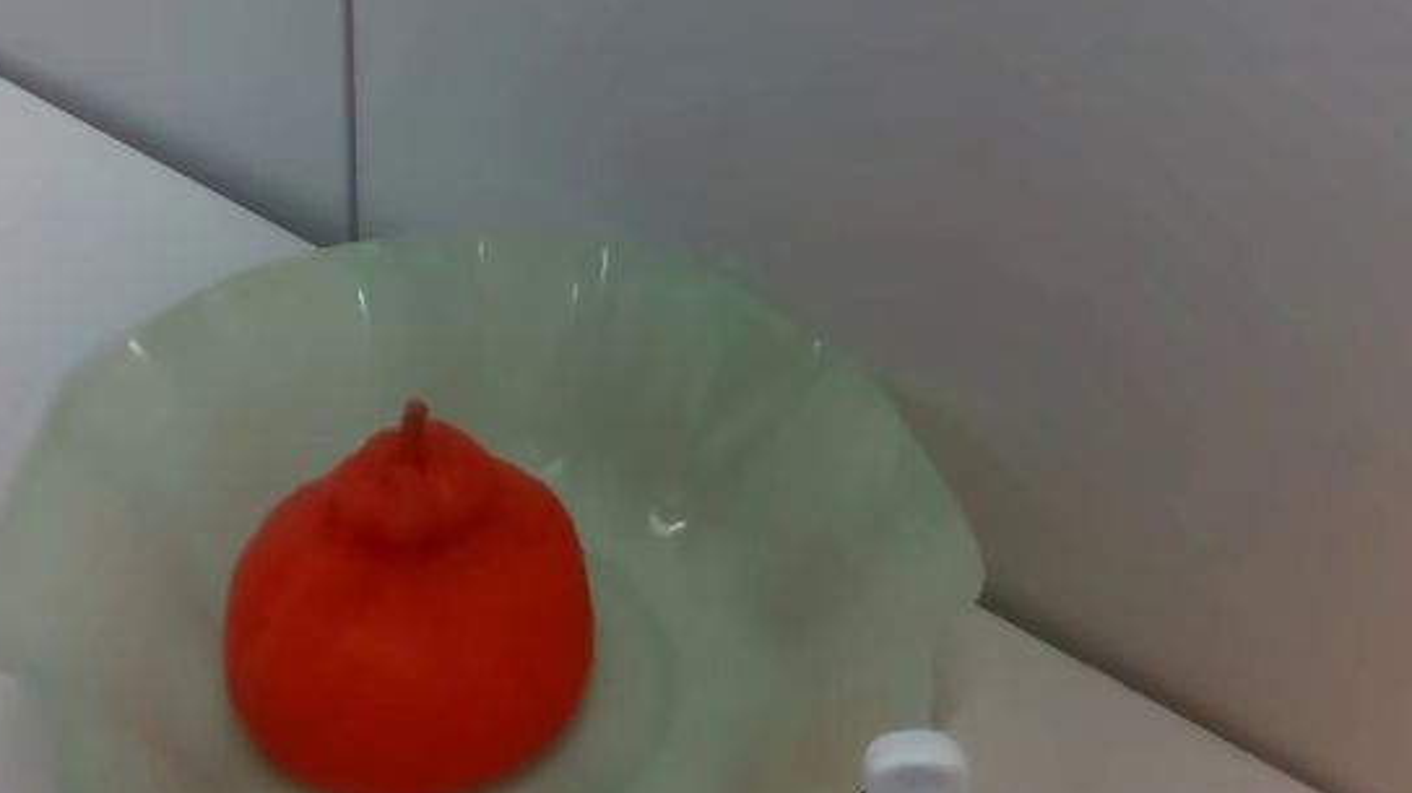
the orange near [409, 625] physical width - 8cm
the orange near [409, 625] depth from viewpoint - 33cm
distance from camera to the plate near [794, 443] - 41cm
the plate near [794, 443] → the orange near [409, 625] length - 12cm
